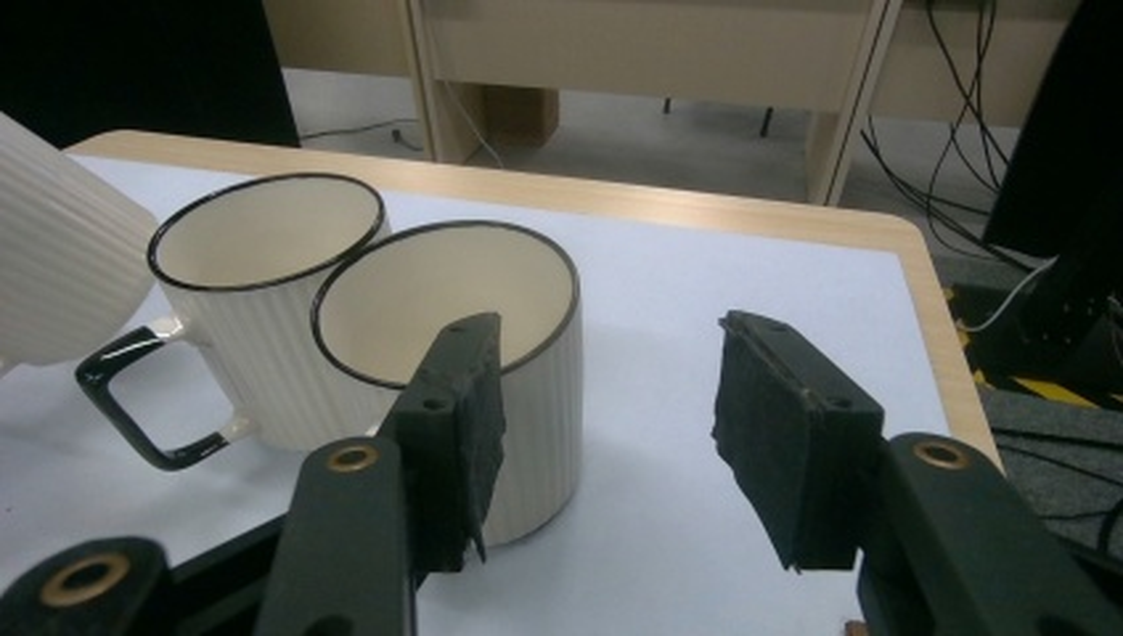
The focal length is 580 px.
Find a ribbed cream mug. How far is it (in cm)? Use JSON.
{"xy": [247, 250], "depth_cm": 25.5}
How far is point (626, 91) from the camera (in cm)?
159.1
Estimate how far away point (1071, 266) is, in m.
1.14
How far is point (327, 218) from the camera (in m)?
0.26
